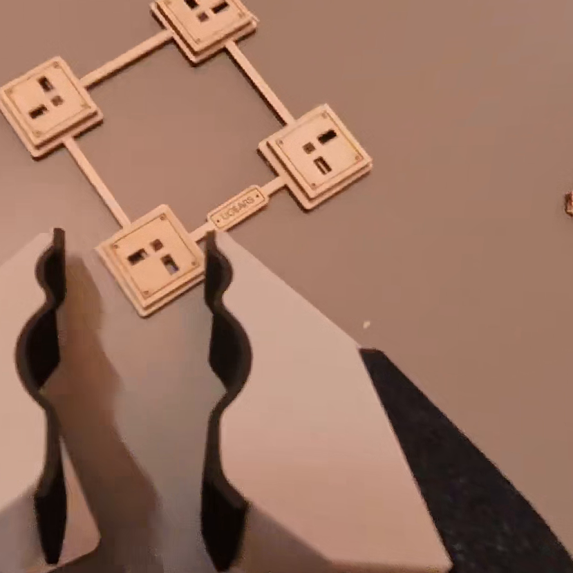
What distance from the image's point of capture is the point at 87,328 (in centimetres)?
15.0

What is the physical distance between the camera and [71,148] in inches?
6.21

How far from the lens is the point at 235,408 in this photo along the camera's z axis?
84 millimetres

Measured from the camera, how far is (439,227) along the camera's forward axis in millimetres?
186

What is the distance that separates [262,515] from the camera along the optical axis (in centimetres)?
6.9

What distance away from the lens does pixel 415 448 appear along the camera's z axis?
0.278ft

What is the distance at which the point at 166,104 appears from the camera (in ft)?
0.57
